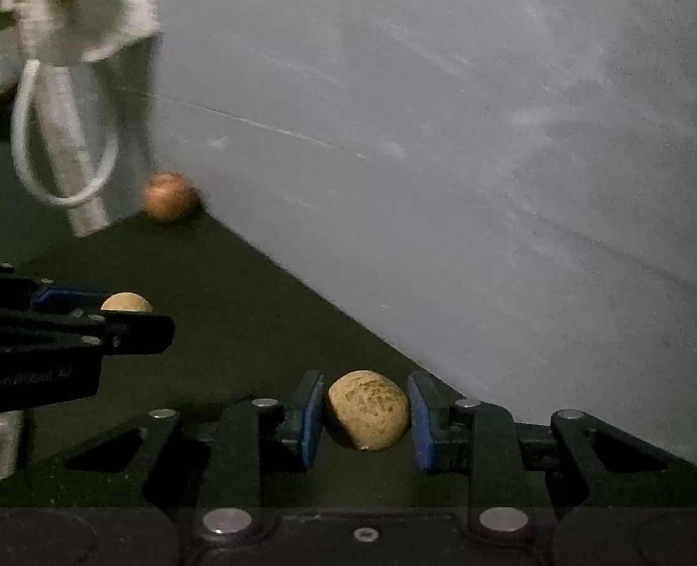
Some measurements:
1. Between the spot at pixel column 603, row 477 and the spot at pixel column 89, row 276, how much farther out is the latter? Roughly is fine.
My estimate is 41 centimetres.
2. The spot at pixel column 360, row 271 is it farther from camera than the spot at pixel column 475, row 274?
Yes.
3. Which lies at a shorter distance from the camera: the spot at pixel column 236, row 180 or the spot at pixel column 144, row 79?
The spot at pixel column 236, row 180 is the nearer one.
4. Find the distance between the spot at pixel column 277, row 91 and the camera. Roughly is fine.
34 centimetres.
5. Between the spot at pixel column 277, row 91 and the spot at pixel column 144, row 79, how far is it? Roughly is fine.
They're about 36 centimetres apart.
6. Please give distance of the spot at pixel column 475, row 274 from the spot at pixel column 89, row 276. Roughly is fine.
About 42 centimetres apart.
